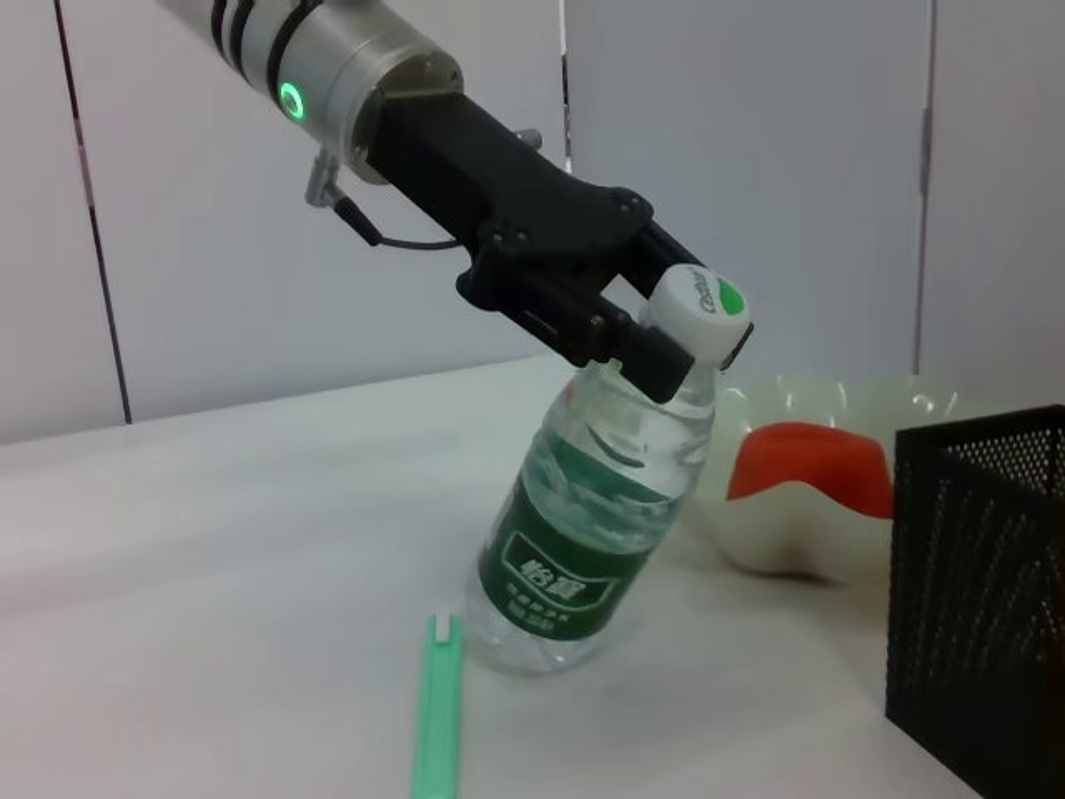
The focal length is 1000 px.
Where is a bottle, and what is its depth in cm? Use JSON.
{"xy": [616, 458], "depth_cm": 34.8}
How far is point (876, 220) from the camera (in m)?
0.623
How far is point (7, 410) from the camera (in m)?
0.782
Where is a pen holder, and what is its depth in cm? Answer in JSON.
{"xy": [977, 545], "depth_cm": 31.2}
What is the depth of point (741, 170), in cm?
72.1
